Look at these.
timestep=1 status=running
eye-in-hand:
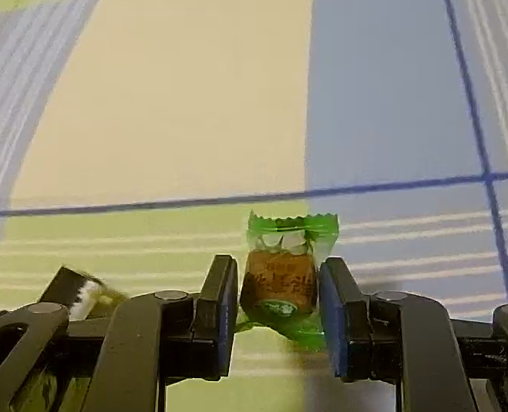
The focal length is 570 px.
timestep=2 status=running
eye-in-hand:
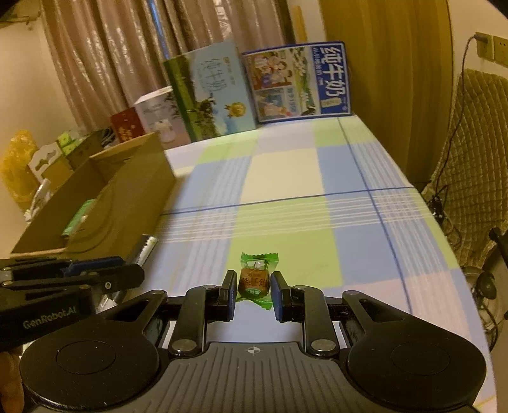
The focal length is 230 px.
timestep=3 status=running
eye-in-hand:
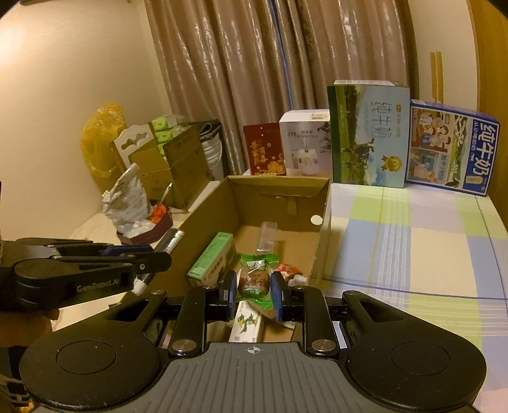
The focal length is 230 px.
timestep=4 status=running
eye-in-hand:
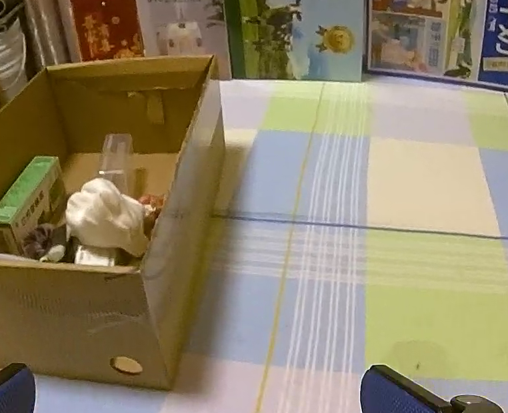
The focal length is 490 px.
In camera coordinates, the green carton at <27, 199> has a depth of 0.46 m.
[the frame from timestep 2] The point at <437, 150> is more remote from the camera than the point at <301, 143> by 0.20 m.
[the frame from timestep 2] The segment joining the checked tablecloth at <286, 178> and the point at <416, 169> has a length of 0.73 m.
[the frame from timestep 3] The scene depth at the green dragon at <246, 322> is 0.32 m.
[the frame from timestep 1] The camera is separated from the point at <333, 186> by 0.24 m.
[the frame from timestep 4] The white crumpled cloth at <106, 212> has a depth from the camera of 0.39 m.
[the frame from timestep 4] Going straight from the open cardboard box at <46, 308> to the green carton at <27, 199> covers 0.20 m.
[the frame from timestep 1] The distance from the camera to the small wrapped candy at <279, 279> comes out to 0.15 m.
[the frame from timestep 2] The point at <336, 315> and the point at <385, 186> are 0.36 m apart.
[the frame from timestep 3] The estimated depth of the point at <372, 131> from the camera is 0.50 m.
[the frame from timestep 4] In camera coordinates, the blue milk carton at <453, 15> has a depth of 0.69 m.
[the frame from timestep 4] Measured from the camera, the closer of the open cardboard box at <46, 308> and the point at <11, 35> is the open cardboard box at <46, 308>.
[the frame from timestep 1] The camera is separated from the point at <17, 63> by 0.34 m.
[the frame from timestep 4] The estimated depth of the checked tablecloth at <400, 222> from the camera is 0.50 m.
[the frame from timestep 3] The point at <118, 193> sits 1.04 m from the camera.
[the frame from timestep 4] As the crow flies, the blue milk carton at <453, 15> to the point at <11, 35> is 1.42 m.
